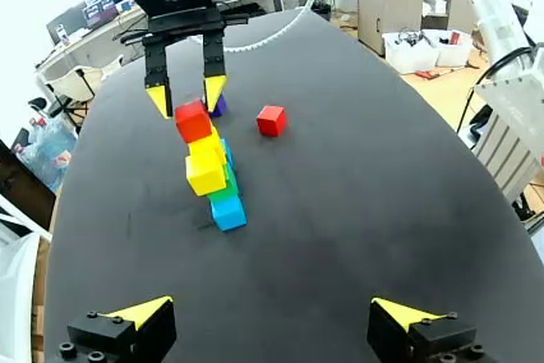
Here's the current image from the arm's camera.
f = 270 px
Suppose the photo is turned upside down. Does the blue cube @ (227,211) end up nearer the top than the red cube @ (194,124)? yes
With y measured upward from the image's bottom edge, which of the red cube @ (194,124) or the blue cube @ (227,211) comes first when sorting by y descending? the red cube
